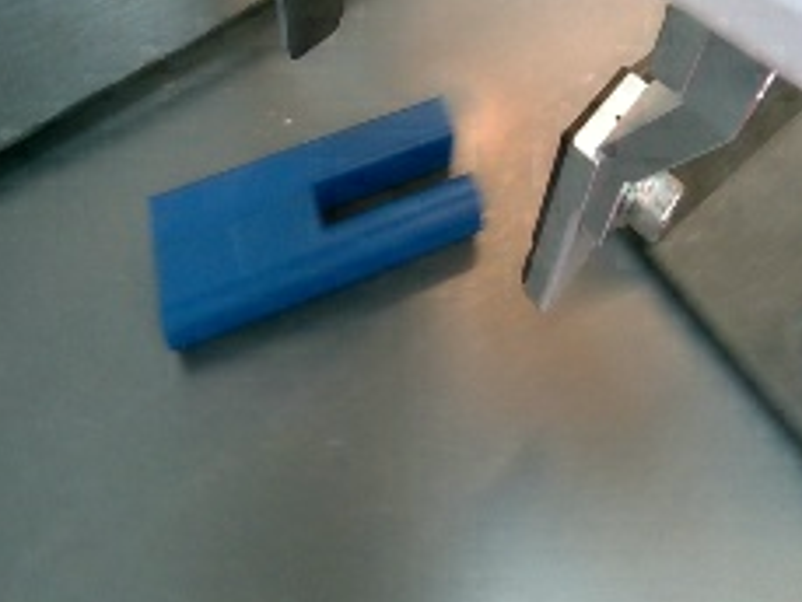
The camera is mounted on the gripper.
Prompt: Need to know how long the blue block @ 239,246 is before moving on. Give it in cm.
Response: Around 9.8 cm long.

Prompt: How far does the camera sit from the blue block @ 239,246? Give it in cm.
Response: The camera is 16.6 cm from the blue block @ 239,246.

